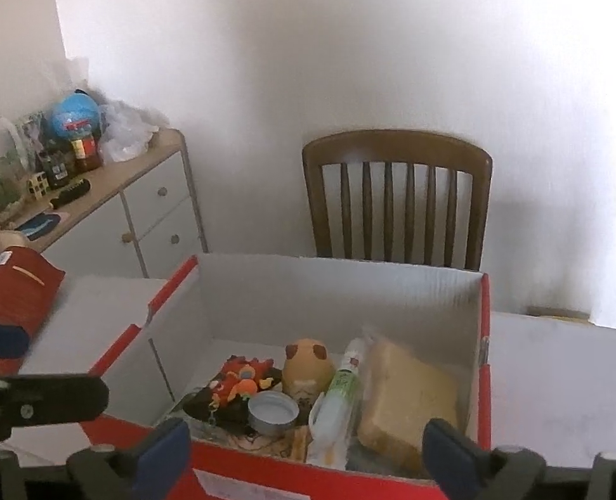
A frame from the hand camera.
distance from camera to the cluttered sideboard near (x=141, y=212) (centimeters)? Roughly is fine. Estimated at 105 centimeters.
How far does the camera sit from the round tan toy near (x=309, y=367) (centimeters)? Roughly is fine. Close to 35 centimeters.
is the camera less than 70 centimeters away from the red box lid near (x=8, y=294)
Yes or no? Yes.
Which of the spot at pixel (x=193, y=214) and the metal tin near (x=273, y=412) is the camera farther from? The spot at pixel (x=193, y=214) is more distant.
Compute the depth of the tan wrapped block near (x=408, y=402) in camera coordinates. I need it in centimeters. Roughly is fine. The camera is 32 centimeters from the tan wrapped block near (x=408, y=402).
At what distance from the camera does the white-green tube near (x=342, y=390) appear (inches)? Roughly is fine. It's about 13 inches away.
